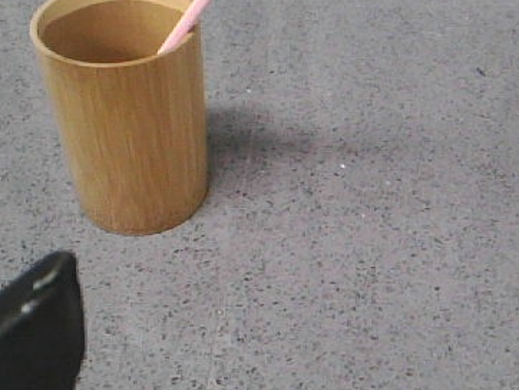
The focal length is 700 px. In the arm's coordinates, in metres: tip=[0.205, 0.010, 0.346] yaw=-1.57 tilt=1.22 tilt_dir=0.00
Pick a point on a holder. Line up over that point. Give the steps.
Holder: at (126, 125)
Where the gripper would land: below the image
Offset right in the image ≈ -0.096 m
Offset up in the image ≈ 0.193 m
Image right, in the arm's axes = (cos(yaw), sin(yaw)) = (cos(-1.57), sin(-1.57)) = (0.001, -1.000)
Image up, in the arm's axes = (-sin(yaw), cos(yaw)) = (1.000, 0.001)
Move = offset right × image right + offset up × image up = -0.096 × (0.001, -1.000) + 0.193 × (1.000, 0.001) = (0.193, 0.096) m
Goal = tip + move = (0.205, 0.010) + (0.193, 0.096) = (0.398, 0.106) m
Distance to move = √(0.193² + 0.096²) = 0.216 m
Lined up before the move (within 0.02 m)? 0.216 ≥ 0.02, so no
